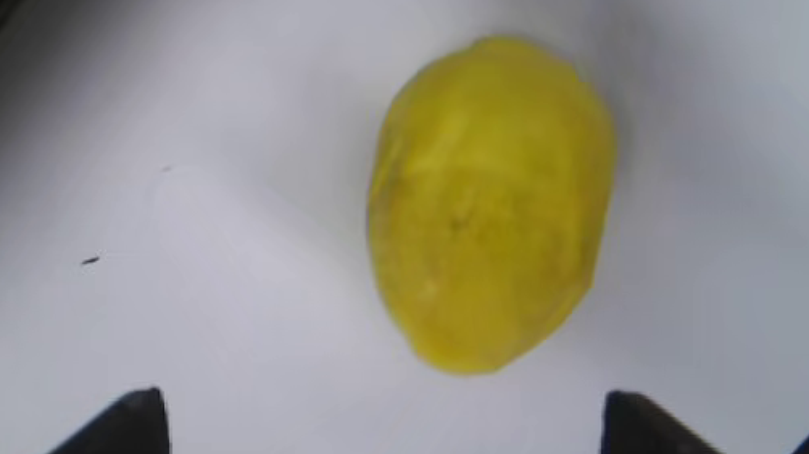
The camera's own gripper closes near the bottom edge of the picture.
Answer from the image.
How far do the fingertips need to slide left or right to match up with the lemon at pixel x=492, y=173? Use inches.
Right 0.9 in
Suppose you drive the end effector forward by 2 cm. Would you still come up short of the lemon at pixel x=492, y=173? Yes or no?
Yes
